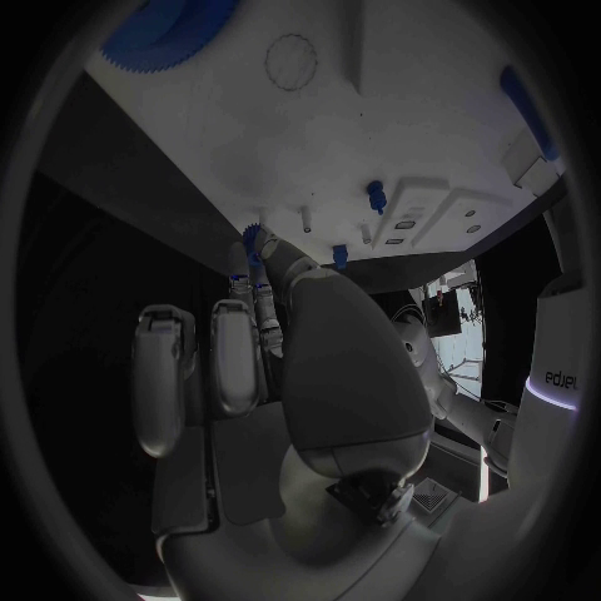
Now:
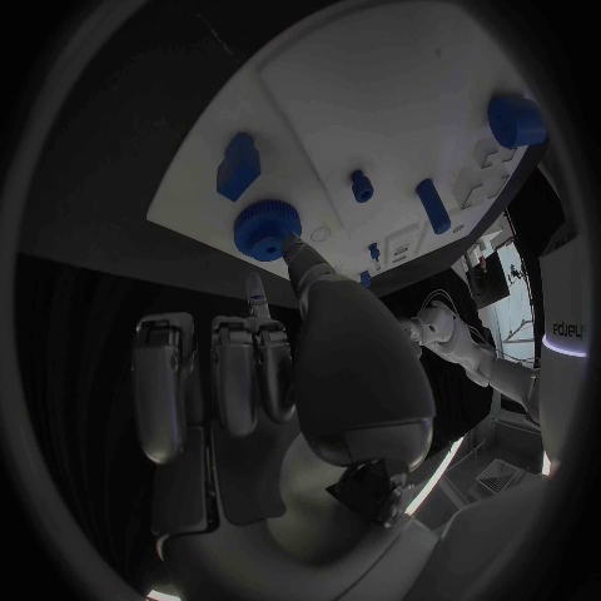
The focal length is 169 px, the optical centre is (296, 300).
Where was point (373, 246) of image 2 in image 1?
[378, 185]
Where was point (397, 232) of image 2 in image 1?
[419, 179]
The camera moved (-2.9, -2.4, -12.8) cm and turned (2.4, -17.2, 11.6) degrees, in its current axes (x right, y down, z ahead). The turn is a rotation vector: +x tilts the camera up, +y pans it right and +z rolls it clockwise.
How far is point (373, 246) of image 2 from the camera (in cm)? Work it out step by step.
Match in image 1: (378, 185)
Lens distortion: too large to triangulate
Depth by eye ≈ 22.6 cm
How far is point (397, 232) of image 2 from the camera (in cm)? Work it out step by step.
Match in image 1: (419, 179)
Lens distortion: too large to triangulate
Depth by eye ≈ 20.5 cm
